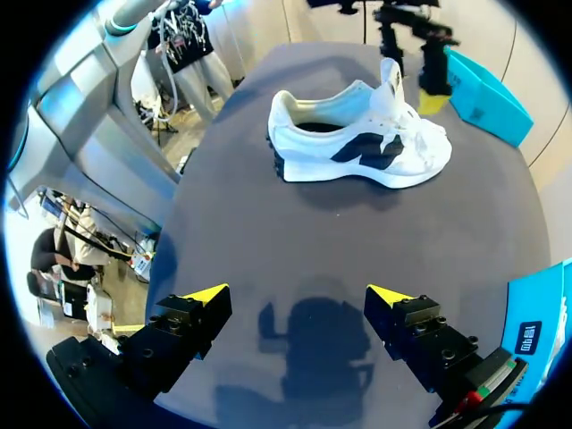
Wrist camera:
Operator: Could you tell me how far apart the shoe near x=357, y=144 and point x=193, y=198 really are, in inches?
Robot: About 11.0 inches
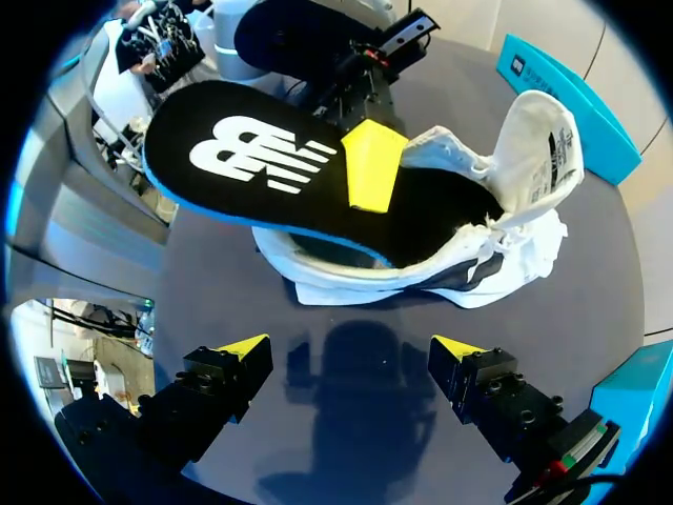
Operator: Could you tell me how far apart the insole near x=264, y=169 and the shoe near x=473, y=268 really are, in inches?
Robot: About 5.3 inches
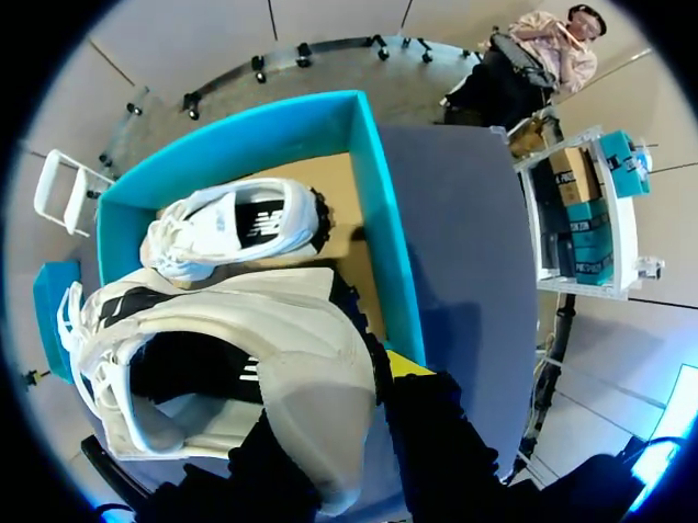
Operator: Could you tell me how far apart point x=538, y=352 and point x=477, y=394 really are, in inches?
Robot: About 56.6 inches
